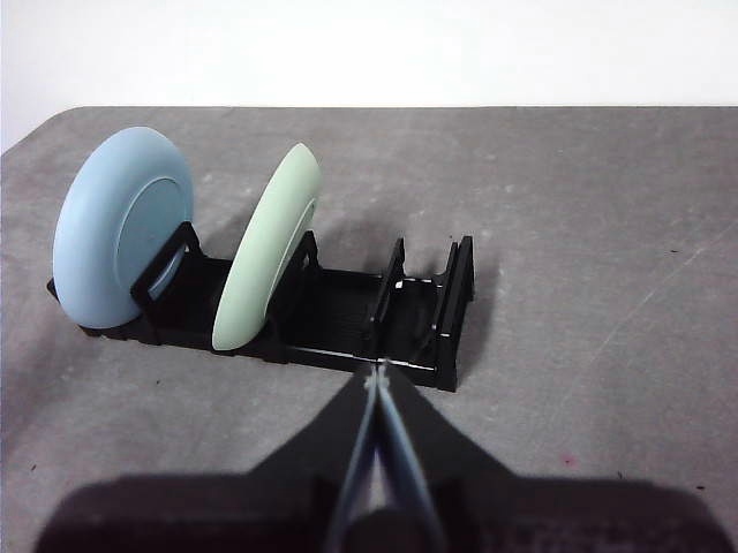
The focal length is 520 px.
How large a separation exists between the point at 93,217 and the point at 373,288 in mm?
261

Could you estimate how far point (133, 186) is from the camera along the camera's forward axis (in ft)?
1.483

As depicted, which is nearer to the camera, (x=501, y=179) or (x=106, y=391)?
(x=106, y=391)

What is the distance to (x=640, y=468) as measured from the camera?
0.389 m

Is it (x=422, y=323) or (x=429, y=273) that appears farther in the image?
(x=429, y=273)

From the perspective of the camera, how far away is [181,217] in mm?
551

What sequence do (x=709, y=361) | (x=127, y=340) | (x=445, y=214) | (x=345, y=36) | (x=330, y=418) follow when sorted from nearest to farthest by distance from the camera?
1. (x=330, y=418)
2. (x=709, y=361)
3. (x=127, y=340)
4. (x=445, y=214)
5. (x=345, y=36)

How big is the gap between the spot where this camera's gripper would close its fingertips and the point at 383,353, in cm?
34.8

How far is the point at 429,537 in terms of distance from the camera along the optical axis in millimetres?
74

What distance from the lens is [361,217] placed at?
64.4cm

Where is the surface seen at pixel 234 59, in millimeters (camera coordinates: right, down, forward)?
(-231, -348, 842)

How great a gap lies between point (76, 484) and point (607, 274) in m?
0.522

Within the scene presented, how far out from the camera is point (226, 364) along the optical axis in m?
0.511

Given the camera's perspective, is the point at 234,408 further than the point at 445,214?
No

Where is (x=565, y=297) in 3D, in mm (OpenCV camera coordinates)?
(183, 23, 509)

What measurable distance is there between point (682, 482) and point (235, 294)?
35.2cm

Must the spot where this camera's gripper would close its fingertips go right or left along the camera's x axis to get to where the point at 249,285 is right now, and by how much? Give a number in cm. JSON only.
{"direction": "left", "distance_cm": 9.5}

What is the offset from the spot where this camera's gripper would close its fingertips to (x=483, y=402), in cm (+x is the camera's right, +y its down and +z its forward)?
(9.0, 8.4, 31.1)

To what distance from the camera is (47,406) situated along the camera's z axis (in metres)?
0.504

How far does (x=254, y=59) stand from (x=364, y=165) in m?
0.287

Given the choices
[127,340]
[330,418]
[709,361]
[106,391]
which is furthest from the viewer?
[127,340]

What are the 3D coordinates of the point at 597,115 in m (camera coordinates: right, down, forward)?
(0.303, -0.220, 0.721)

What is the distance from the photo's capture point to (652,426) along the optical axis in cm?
40.9

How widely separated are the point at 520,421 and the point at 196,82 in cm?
77.3

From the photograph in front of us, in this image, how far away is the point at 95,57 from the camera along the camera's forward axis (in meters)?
0.901

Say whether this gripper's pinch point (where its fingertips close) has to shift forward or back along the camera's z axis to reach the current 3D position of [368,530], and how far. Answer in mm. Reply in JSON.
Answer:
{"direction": "forward", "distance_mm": 55}

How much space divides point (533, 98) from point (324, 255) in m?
0.406
